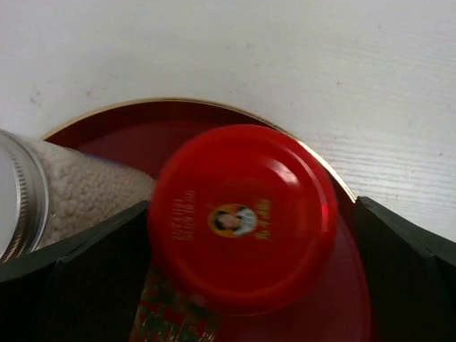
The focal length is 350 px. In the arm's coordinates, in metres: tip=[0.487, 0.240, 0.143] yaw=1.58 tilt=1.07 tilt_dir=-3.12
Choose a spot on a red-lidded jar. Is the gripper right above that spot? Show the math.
Red-lidded jar: at (244, 212)
Where the gripper would land: (254, 207)
Error right in the image ~ -0.002 m
Error up in the image ~ -0.004 m
Image right, in the arm's axes = (cos(yaw), sin(yaw)) = (cos(1.58), sin(1.58)) = (-0.009, 1.000)
Image up, in the arm's axes = (-sin(yaw), cos(yaw)) = (-1.000, -0.009)
Move = error right * image right + error up * image up = -0.002 * (-0.009, 1.000) + (-0.004) * (-1.000, -0.009) = (0.004, -0.002) m
Target = tip + move = (0.487, 0.240) + (0.004, -0.002) = (0.491, 0.238) m
Length of the move = sqrt(0.004**2 + (-0.002)**2) = 0.004 m
Lined up (within 0.02 m)? 0.004 < 0.02, so yes
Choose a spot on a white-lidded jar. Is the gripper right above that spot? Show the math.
White-lidded jar: at (44, 190)
Where the gripper would land: (254, 207)
Error right in the image ~ -0.069 m
Error up in the image ~ 0.005 m
Image right, in the arm's axes = (cos(yaw), sin(yaw)) = (cos(1.58), sin(1.58)) = (-0.009, 1.000)
Image up, in the arm's axes = (-sin(yaw), cos(yaw)) = (-1.000, -0.009)
Move = error right * image right + error up * image up = -0.069 * (-0.009, 1.000) + 0.005 * (-1.000, -0.009) = (-0.004, -0.069) m
Target = tip + move = (0.487, 0.240) + (-0.004, -0.069) = (0.483, 0.171) m
Length of the move = sqrt((-0.004)**2 + (-0.069)**2) = 0.069 m
Lined up (within 0.02 m)? 0.069 >= 0.02, so no
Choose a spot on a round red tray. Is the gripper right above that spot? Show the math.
Round red tray: at (319, 335)
Where the gripper would land: (254, 207)
Error right in the image ~ 0.038 m
Error up in the image ~ -0.081 m
Image right, in the arm's axes = (cos(yaw), sin(yaw)) = (cos(1.58), sin(1.58)) = (-0.009, 1.000)
Image up, in the arm's axes = (-sin(yaw), cos(yaw)) = (-1.000, -0.009)
Move = error right * image right + error up * image up = 0.038 * (-0.009, 1.000) + (-0.081) * (-1.000, -0.009) = (0.081, 0.039) m
Target = tip + move = (0.487, 0.240) + (0.081, 0.039) = (0.568, 0.279) m
Length of the move = sqrt(0.081**2 + 0.039**2) = 0.090 m
Lined up (within 0.02 m)? 0.090 >= 0.02, so no
